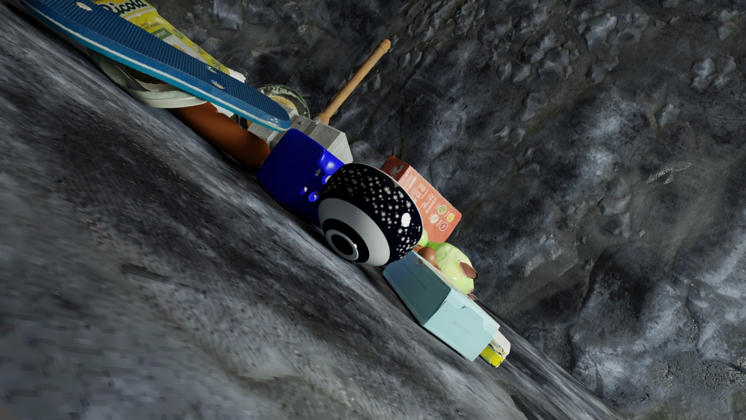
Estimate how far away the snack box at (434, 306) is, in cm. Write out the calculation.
Edge pixels: (390, 263), (486, 347)
True size parallel to the image plane ≈ 14.8 cm
Apparent size = √((486 - 390)² + (347 - 263)²) = 128 px
Focal length ≈ 530 px
Distance from the camera = focal length × true size / apparent size = 530 × 14.8 / 128 = 61.3 cm
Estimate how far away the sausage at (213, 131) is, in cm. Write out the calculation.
Edge pixels: (175, 108), (259, 166)
True size parallel to the image plane ≈ 12.4 cm
Apparent size = √((259 - 175)² + (166 - 108)²) = 102 px
Distance from the camera = focal length × true size / apparent size = 530 × 12.4 / 102 = 64.4 cm
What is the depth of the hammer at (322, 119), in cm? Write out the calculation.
Edge pixels: (247, 130), (391, 44)
True size parallel to the image plane ≈ 29.8 cm
Apparent size = √((391 - 247)² + (130 - 44)²) = 168 px
Distance from the camera = focal length × true size / apparent size = 530 × 29.8 / 168 = 94.0 cm
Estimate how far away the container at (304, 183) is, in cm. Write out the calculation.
Edge pixels: (256, 173), (318, 215)
True size parallel to the image plane ≈ 9.2 cm
Apparent size = √((318 - 256)² + (215 - 173)²) = 75 px
Distance from the camera = focal length × true size / apparent size = 530 × 9.2 / 75 = 65.0 cm
